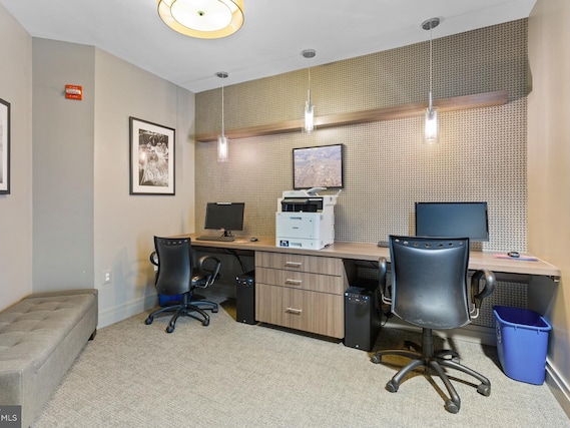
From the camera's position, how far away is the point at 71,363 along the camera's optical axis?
214 cm

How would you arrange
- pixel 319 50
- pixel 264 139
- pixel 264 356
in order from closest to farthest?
pixel 264 356
pixel 319 50
pixel 264 139

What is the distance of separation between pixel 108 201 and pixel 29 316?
127 centimetres

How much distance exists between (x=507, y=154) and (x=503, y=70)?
0.75 meters

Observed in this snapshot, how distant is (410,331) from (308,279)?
121 centimetres

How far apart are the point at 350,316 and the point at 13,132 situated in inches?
134

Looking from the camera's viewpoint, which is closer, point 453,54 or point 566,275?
point 566,275

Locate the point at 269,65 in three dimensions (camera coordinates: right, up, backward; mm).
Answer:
(-180, 1724, -3392)

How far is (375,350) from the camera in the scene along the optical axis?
2617 millimetres

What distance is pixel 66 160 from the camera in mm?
2790

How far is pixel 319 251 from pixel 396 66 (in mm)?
2089

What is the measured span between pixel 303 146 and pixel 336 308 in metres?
1.89

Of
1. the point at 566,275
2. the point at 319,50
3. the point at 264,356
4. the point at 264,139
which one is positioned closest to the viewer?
the point at 566,275

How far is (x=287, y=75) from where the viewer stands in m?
3.61

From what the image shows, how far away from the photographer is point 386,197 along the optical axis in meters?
3.14

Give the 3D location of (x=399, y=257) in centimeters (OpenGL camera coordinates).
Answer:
(80, -31, -210)

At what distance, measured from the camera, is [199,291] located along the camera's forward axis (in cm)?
415

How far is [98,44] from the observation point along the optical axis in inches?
112

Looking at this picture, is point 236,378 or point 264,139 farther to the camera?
point 264,139

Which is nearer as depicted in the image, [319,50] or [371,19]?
[371,19]

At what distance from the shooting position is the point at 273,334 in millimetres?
2915

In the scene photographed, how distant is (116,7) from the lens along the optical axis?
7.54 feet

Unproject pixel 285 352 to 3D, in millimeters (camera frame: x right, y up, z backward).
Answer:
(-4, -1212, -2561)
